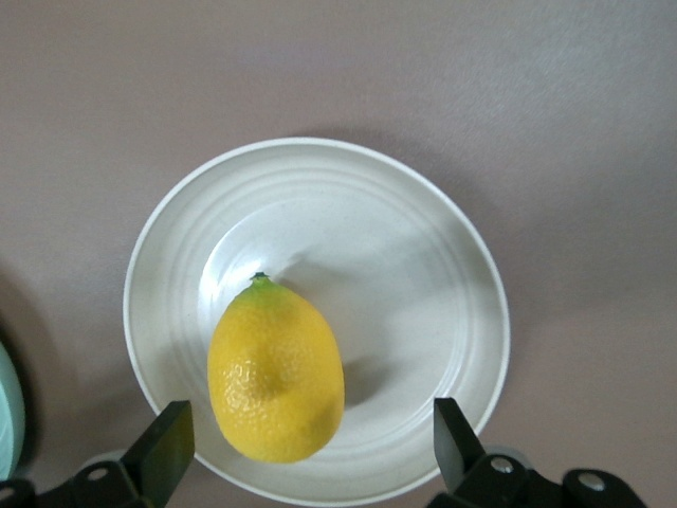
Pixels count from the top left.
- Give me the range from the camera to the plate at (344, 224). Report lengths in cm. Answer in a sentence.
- From the viewpoint of this photo, the plate at (344, 224) is 21.4 cm away.
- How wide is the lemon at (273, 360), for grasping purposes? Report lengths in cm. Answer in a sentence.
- To grasp the lemon at (273, 360), the gripper must open about 6.1 cm.
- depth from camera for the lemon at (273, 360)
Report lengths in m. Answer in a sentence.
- From the viewpoint of this photo, the lemon at (273, 360) is 0.173 m away.
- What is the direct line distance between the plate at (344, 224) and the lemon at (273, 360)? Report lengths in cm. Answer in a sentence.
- A straight line from the plate at (344, 224) to the lemon at (273, 360) would be 7.9 cm long.
